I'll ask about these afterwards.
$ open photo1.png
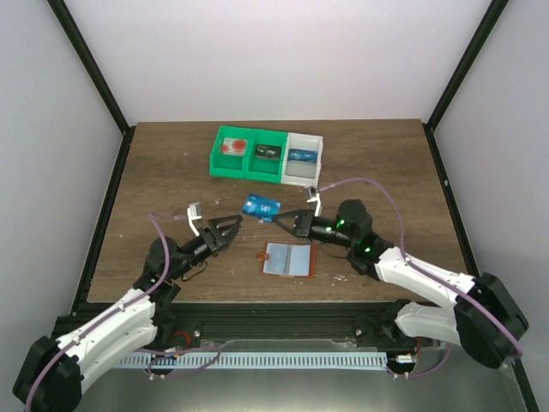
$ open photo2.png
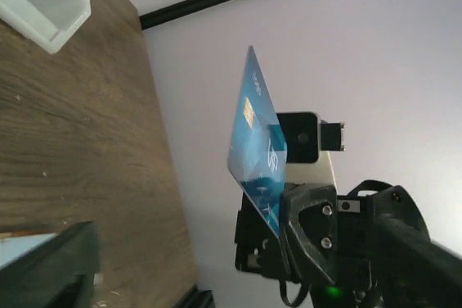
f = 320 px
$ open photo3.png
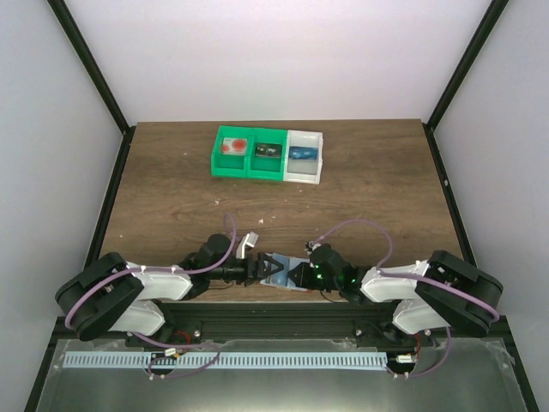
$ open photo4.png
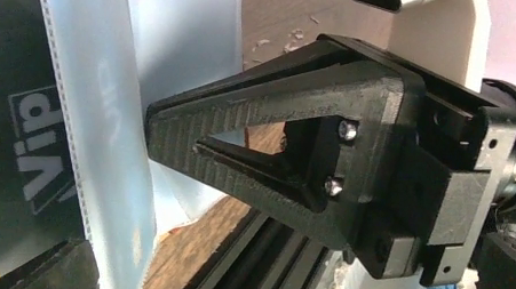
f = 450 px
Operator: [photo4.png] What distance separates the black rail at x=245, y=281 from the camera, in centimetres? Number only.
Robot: 23.5
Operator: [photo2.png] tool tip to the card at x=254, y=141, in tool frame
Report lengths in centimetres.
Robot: 0.8 right, then 1.1 up, then 4.1 forward
